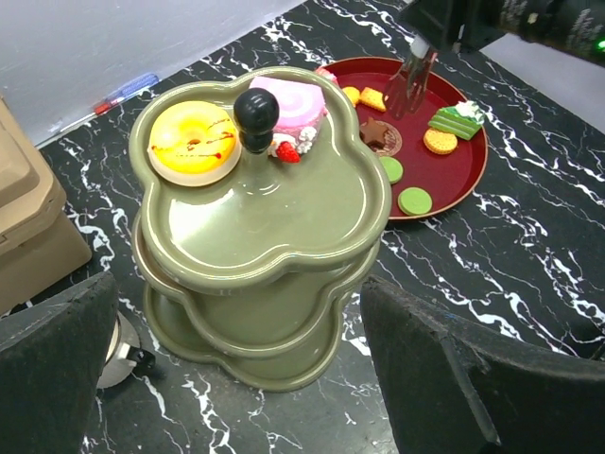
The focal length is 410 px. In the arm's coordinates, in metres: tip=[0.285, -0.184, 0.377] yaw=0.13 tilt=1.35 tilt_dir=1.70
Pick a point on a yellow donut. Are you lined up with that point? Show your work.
Yellow donut: pixel (194, 144)
Where the gripper would land if lowered straight down: (238, 389)
Error right in the picture ≈ -0.033 m
Error up in the picture ≈ 0.136 m
Picture right, in the arm's axes = (cos(yaw), sin(yaw)) = (cos(0.13), sin(0.13)) = (0.992, 0.130)
Picture up, in the arm's axes = (-sin(yaw), cos(yaw)) = (-0.130, 0.992)
Move = error right · picture right + error up · picture up = -0.033 · (0.992, 0.130) + 0.136 · (-0.130, 0.992) = (-0.050, 0.131) m
Target = tip + move = (0.285, -0.184) + (-0.050, 0.131) = (0.235, -0.053) m
Distance to move = √((-0.050)² + 0.131²) = 0.140 m
Lined up (within 0.02 m)? 0.140 ≥ 0.02, so no
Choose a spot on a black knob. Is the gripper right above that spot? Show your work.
Black knob: pixel (255, 103)
Where the gripper would land if lowered straight down: (238, 389)
Error right in the picture ≈ 0.010 m
Error up in the picture ≈ 0.128 m
Picture right, in the arm's axes = (cos(yaw), sin(yaw)) = (cos(0.13), sin(0.13)) = (0.992, 0.130)
Picture up, in the arm's axes = (-sin(yaw), cos(yaw)) = (-0.130, 0.992)
Move = error right · picture right + error up · picture up = 0.010 · (0.992, 0.130) + 0.128 · (-0.130, 0.992) = (-0.007, 0.128) m
Target = tip + move = (0.285, -0.184) + (-0.007, 0.128) = (0.278, -0.056) m
Distance to move = √((-0.007)² + 0.128²) = 0.128 m
Lined up (within 0.02 m)? 0.128 ≥ 0.02, so no
